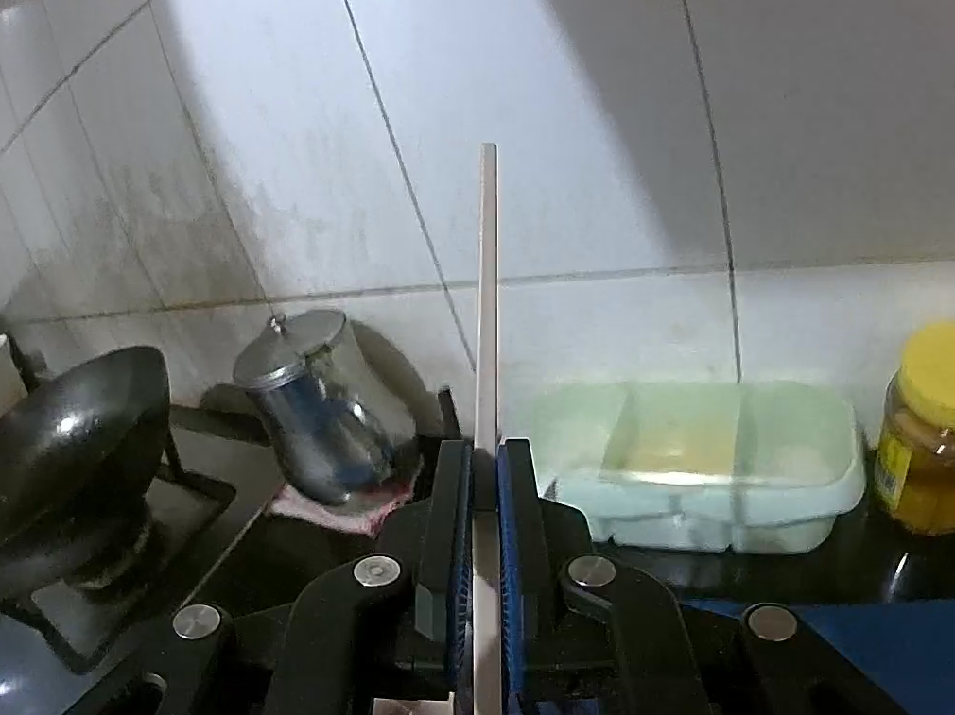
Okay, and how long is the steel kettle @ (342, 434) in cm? I make the steel kettle @ (342, 434) about 15 centimetres.
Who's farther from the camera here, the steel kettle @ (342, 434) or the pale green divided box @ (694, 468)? It's the steel kettle.
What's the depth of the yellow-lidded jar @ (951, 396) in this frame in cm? That's 23 centimetres.
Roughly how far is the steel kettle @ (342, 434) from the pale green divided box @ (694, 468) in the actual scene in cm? I get 24 centimetres.
